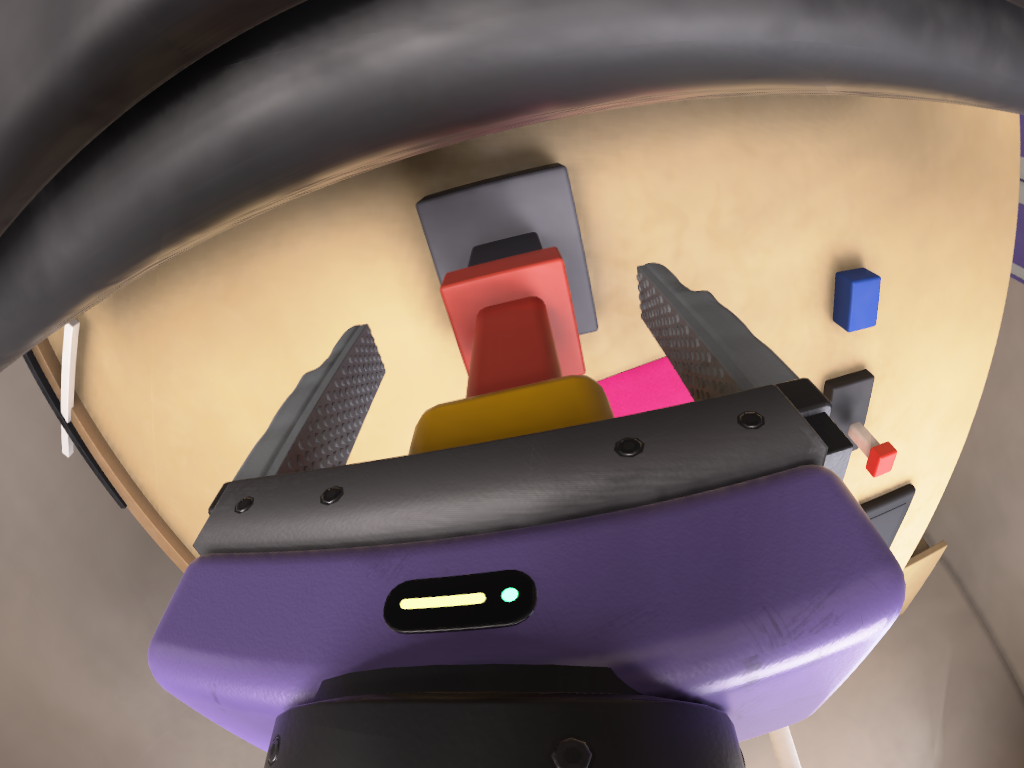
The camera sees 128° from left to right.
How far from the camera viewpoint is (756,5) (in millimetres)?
75

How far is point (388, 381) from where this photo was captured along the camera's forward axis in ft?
1.250

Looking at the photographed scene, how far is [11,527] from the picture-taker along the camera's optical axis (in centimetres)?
51.8

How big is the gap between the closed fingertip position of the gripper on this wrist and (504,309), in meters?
0.011

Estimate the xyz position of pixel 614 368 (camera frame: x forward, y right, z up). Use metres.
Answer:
(0.379, 0.086, 0.013)

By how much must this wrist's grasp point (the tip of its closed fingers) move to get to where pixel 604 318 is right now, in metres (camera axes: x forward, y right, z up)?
(0.172, 0.076, 0.026)

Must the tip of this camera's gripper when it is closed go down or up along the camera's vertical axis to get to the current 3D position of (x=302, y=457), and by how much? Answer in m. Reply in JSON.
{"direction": "down", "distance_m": 0.046}

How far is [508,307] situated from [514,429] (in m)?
0.102

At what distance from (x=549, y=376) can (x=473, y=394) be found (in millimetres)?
24

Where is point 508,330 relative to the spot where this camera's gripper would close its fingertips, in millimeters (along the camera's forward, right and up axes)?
(-11, 2, -6)

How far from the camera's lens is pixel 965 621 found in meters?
1.167

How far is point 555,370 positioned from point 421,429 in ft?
0.164

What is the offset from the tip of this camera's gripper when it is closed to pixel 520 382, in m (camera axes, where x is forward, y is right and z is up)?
(-0.046, 0.005, -0.026)

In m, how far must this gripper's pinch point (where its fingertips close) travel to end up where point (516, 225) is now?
0.125

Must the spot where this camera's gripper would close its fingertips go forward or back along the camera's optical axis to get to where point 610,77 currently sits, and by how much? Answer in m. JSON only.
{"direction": "back", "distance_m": 0.088}

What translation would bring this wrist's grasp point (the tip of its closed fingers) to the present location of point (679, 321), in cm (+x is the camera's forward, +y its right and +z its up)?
(-5.4, 5.3, -0.7)

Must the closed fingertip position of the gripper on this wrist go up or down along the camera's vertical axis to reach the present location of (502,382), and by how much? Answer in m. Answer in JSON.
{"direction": "down", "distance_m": 0.026}

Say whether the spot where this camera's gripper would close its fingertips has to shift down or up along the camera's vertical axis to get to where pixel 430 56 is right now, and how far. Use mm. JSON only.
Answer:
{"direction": "up", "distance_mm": 49}

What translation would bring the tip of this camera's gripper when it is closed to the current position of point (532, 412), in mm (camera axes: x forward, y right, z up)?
(-79, 8, -33)

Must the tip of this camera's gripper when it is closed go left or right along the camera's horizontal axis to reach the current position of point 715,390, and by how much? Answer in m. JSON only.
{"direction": "right", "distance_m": 0.054}
